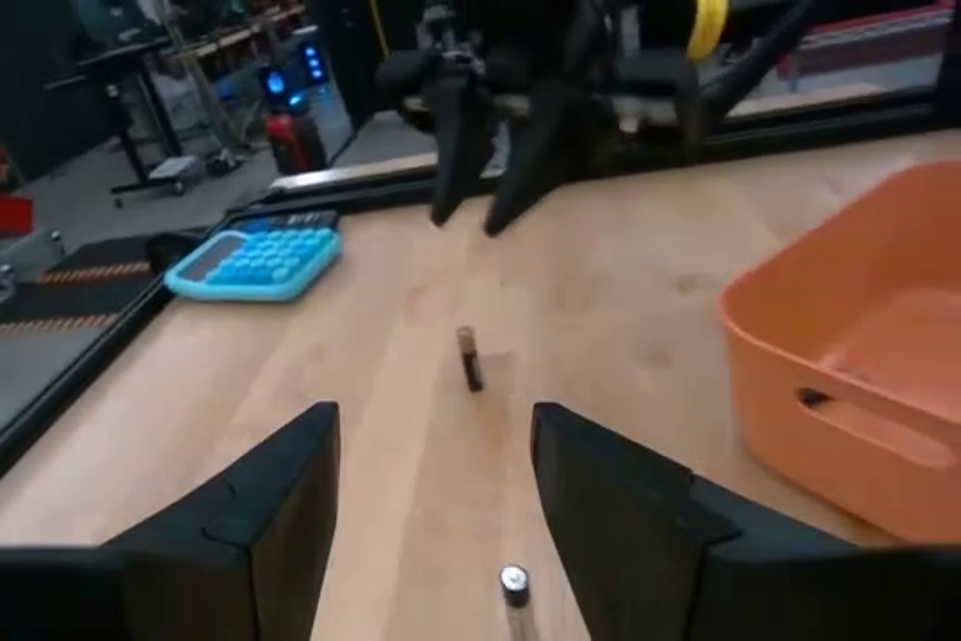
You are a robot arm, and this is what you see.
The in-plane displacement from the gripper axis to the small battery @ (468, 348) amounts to 3.2 centimeters to the right and 7.5 centimeters down.
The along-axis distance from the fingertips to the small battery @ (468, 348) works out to 22.5 centimeters.
